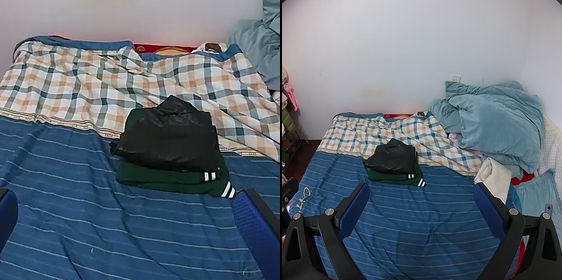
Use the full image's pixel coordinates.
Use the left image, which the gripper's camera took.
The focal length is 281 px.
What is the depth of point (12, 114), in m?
0.97
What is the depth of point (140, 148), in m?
0.77
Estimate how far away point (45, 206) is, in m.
0.72
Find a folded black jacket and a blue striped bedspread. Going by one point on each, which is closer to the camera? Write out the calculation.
Folded black jacket: pixel (170, 136), depth ~ 80.4 cm
Blue striped bedspread: pixel (77, 237), depth ~ 65.6 cm
Compare the depths: 65.6 < 80.4
Closer to the camera: blue striped bedspread
